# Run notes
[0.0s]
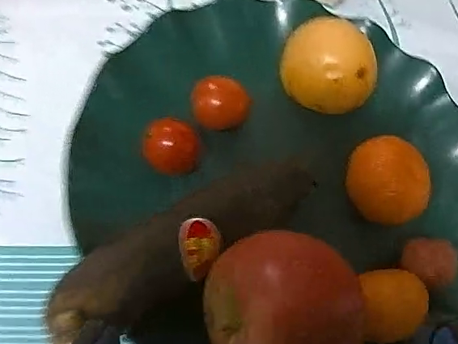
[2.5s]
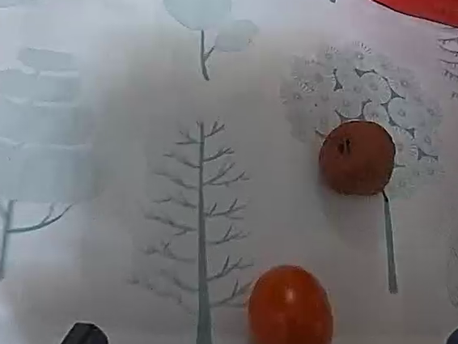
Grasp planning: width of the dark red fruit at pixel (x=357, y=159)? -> Side to side, the width of the dark red fruit at pixel (x=357, y=159) is about 3.2 centimetres.
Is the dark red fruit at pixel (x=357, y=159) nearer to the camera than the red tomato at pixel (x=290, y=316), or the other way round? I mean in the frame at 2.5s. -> Checking the red tomato at pixel (x=290, y=316) against the dark red fruit at pixel (x=357, y=159), the one with less depth is the red tomato.
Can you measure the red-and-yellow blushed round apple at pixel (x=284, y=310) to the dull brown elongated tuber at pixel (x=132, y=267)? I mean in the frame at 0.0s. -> The red-and-yellow blushed round apple at pixel (x=284, y=310) and the dull brown elongated tuber at pixel (x=132, y=267) are 5.7 centimetres apart.
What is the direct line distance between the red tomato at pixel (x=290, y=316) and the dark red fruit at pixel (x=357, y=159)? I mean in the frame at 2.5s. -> The red tomato at pixel (x=290, y=316) and the dark red fruit at pixel (x=357, y=159) are 7.2 centimetres apart.
